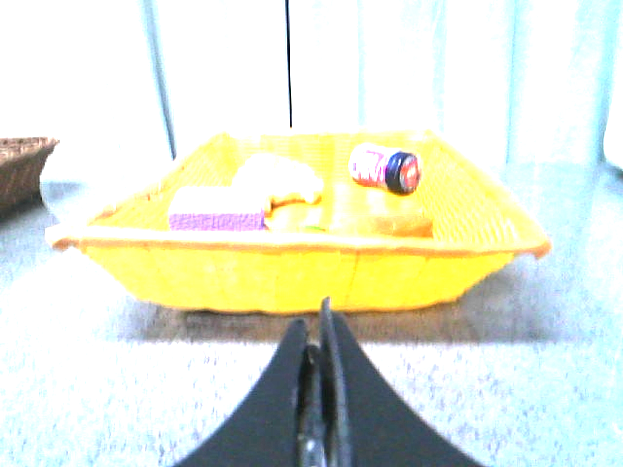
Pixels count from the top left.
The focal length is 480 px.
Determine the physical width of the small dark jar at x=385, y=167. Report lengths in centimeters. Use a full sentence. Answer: The small dark jar at x=385, y=167 is approximately 4.5cm in width.
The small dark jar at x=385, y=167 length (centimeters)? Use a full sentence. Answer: End to end, the small dark jar at x=385, y=167 spans about 8.8cm.
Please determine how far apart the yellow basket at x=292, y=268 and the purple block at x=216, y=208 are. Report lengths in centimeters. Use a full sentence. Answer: Measured in 3D, the distance from the yellow basket at x=292, y=268 to the purple block at x=216, y=208 is 7.6cm.
